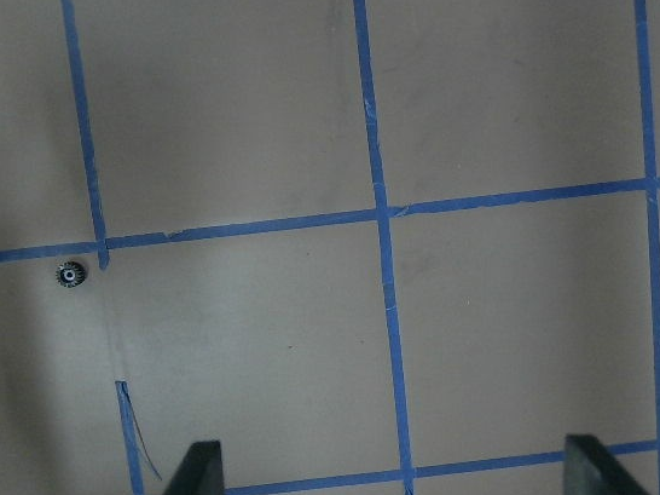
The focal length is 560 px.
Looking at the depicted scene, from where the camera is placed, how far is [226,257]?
49.6 cm

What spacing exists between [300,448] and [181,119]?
31.0 cm

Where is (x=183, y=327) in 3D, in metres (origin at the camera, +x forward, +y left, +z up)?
(0.503, 0.130, -0.071)

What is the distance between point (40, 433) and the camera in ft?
1.685

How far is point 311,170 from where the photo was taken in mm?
487

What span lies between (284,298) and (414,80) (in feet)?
0.719

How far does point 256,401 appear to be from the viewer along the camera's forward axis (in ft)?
1.669

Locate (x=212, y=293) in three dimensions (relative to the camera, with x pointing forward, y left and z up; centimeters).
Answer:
(49.9, 10.4, -4.1)

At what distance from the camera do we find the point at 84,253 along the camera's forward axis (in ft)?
1.629

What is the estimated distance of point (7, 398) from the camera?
1.675 feet

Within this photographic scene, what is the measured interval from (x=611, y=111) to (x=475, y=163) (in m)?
0.125

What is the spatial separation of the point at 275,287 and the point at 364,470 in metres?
0.187

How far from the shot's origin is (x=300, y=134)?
484 mm

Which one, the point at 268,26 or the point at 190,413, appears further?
the point at 190,413

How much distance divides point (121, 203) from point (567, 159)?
38.9 cm

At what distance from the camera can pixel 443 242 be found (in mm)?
492

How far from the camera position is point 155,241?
0.495 metres

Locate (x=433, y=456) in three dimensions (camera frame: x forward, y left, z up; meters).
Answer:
(0.512, -0.095, -0.192)

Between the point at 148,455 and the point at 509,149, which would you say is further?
the point at 148,455

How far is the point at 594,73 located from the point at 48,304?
1.689 ft
